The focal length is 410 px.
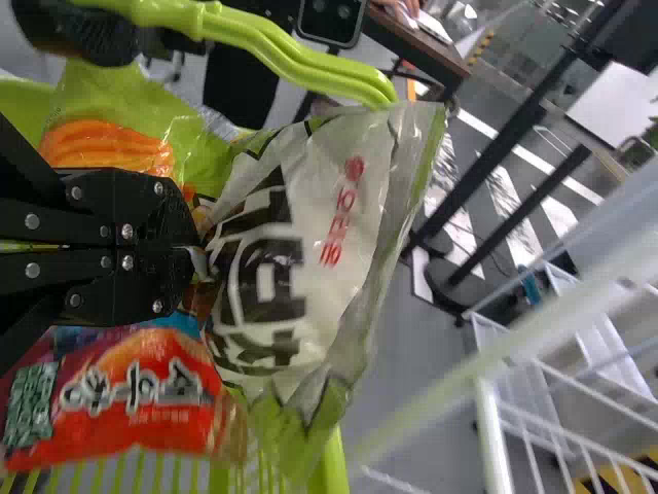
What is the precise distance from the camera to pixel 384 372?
1.526m

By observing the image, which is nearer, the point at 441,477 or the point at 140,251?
the point at 140,251

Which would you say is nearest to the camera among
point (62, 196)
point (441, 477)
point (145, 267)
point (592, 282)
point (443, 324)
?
point (62, 196)

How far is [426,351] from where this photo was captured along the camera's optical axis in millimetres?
1704

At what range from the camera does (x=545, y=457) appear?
160.4 cm

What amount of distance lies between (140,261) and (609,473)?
1.780m

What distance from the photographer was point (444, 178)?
312.5 cm

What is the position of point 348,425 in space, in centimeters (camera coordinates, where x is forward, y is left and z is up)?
(131.2, -4.7, -58.9)

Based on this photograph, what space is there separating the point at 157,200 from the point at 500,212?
3.381m

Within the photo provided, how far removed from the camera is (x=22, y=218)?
98mm

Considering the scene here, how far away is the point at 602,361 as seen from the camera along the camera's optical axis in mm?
1223

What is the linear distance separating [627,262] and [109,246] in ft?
0.705

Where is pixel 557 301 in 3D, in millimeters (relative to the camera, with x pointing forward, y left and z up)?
(210, -117, -30)

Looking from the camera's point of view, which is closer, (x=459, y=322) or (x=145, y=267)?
(x=145, y=267)

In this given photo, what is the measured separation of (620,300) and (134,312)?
213 millimetres

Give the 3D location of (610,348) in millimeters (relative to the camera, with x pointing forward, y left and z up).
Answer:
(1374, -947, -356)

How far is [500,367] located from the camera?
0.233m

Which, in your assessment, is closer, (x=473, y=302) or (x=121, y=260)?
(x=121, y=260)

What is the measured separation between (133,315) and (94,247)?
29 mm

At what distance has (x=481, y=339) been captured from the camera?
1753mm

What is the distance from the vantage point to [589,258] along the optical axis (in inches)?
74.18

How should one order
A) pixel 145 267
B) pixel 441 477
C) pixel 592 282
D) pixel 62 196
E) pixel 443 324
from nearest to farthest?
pixel 62 196 → pixel 145 267 → pixel 592 282 → pixel 441 477 → pixel 443 324

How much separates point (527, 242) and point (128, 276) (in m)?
3.315
